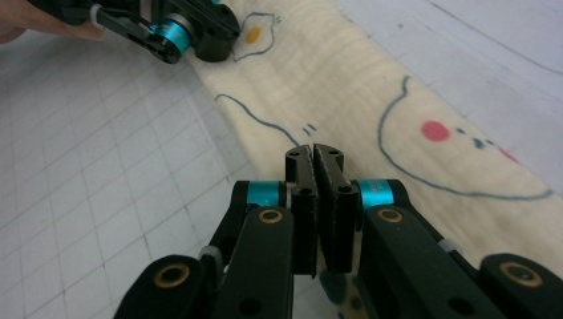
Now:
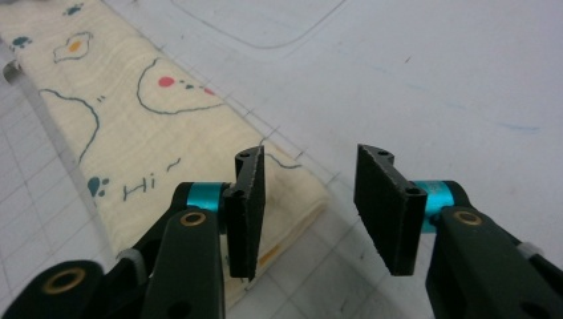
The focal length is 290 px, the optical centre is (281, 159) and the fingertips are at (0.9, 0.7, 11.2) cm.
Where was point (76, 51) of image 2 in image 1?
[255, 42]
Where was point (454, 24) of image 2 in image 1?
out of view
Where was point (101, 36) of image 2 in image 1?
[293, 21]
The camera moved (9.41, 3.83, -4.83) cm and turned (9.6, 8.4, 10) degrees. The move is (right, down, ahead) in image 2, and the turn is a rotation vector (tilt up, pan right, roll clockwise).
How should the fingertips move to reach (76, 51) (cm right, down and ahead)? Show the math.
Same point in image 1: (255, 42)
Lens distortion: small
With the camera's turn undone = (255, 42) rotated by (-9.6, -8.4, -10) degrees = (198, 102)
Shift in x = 198 - 76 = 122 px
Pixels from centre = 198 - 281 = -83 px
Depth = (focal length * move right - pixels from centre * move ahead) / shift = (290 * 9.41 - (-83) * (-4.83)) / 122 = (2728.9 - 400.89) / 122 = 2328.01 / 122 = 19.1 cm
Right of the camera ≈ -13.7 cm
Down from the camera ≈ -7.2 cm
From the fingertips = (right, down, depth) - fingertips = (-13.7, -7.2, 19.1) - (0.9, 0.7, 11.2) = (-14.6, -7.9, 7.9) cm
Between the fingers? no
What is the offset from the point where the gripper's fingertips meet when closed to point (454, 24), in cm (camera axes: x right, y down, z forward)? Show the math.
Same point in image 1: out of view, so can't triangulate
Estimated depth ≈ 14.6 cm
Right of the camera ≈ 8.9 cm
Down from the camera ≈ -6.9 cm
From the fingertips = (right, down, depth) - fingertips = (8.9, -6.9, 14.6) - (0.9, 0.7, 11.2) = (8.0, -7.6, 3.4) cm
Between the fingers? no
